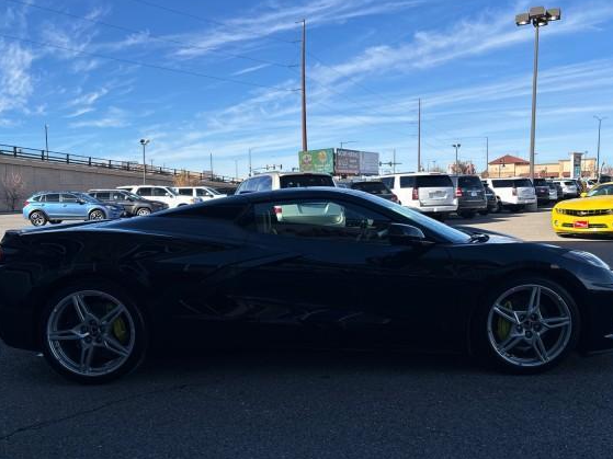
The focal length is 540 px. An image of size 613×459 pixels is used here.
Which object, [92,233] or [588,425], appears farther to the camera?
[92,233]

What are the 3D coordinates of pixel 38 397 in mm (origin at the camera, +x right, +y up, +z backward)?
(-1786, -1120, -3598)

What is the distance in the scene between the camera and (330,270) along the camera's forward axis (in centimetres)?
369

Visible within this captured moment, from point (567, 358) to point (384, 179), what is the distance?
51.2ft

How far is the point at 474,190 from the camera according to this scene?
2057 cm

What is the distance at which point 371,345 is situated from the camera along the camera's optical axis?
372 centimetres

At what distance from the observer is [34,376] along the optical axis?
158 inches

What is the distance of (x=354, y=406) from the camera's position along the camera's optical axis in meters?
3.32

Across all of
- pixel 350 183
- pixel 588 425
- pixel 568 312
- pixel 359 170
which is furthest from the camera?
pixel 359 170

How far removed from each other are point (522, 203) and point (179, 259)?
75.9ft

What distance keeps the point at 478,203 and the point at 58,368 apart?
61.6 ft

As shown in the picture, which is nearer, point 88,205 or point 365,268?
point 365,268

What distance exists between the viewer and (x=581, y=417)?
3.08 metres

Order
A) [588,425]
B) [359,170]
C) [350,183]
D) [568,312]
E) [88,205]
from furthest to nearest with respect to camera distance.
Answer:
[359,170] → [88,205] → [350,183] → [568,312] → [588,425]

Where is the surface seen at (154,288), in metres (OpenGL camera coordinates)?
(-1.06, -0.41, -3.75)

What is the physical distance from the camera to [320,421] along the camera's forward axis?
314cm

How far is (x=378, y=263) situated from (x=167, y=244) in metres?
1.49

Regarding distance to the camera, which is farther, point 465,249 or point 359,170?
point 359,170

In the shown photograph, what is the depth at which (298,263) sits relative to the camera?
3.72 meters

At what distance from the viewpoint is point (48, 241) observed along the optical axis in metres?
3.88

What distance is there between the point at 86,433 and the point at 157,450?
522 mm

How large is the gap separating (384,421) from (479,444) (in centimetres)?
55

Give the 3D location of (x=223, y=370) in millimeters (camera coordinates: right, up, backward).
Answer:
(-626, -1064, -4041)
